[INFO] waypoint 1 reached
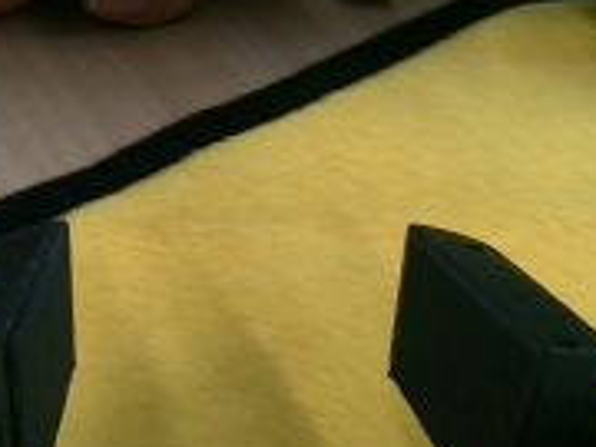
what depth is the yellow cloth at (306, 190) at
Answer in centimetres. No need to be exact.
~16 centimeters.

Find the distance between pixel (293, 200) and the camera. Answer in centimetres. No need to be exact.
~15 centimeters.

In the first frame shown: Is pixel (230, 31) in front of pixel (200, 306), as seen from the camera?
No.

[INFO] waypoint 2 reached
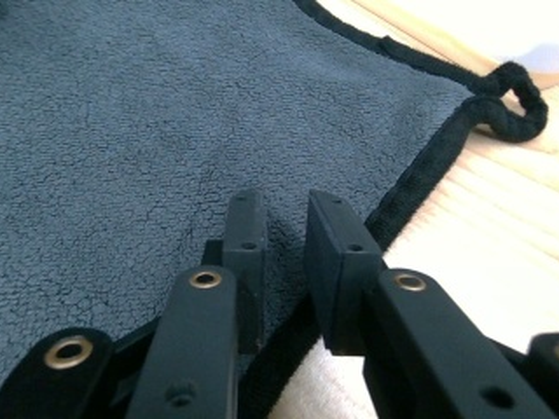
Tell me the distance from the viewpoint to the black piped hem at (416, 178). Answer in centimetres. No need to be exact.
~11 centimeters.

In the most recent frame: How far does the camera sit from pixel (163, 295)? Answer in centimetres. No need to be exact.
~9 centimeters.

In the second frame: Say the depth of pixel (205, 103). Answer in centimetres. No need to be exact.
~12 centimeters.

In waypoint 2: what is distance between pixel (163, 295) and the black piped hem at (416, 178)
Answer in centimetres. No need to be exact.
~7 centimeters.

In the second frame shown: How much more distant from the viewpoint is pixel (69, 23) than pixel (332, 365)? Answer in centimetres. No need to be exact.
~3 centimeters.

